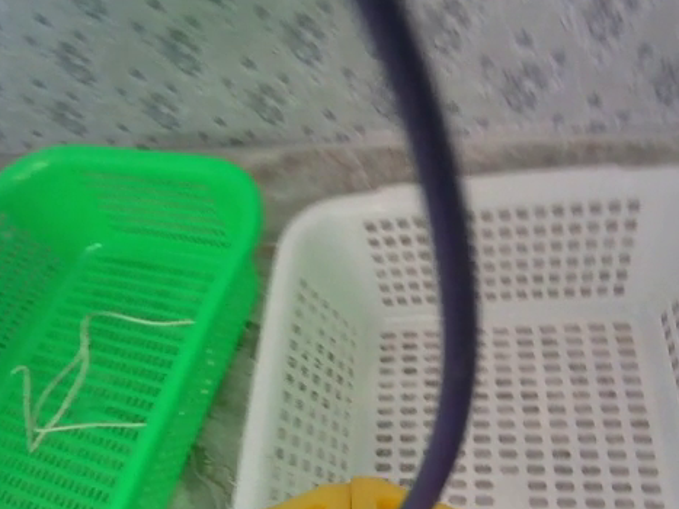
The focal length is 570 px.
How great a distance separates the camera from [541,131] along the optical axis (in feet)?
1.630

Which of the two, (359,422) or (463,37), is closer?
(359,422)

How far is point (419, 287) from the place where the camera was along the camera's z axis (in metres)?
0.396

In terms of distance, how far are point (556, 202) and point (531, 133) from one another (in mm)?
183

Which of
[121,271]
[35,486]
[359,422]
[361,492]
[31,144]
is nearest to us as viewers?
[361,492]

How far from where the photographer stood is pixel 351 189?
1.673 ft

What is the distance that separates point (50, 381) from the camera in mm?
462

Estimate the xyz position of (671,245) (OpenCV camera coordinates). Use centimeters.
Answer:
(19.6, -0.5, 33.2)

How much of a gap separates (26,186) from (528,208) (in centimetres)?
40.5

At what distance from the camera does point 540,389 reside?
362 mm

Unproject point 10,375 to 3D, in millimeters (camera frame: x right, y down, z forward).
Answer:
(-279, 103, 475)

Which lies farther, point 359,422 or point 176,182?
point 176,182

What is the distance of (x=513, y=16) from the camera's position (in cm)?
42.9

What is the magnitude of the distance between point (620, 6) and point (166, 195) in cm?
36.5

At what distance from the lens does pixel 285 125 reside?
56.7 cm

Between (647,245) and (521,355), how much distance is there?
105 millimetres

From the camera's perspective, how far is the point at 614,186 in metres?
0.322
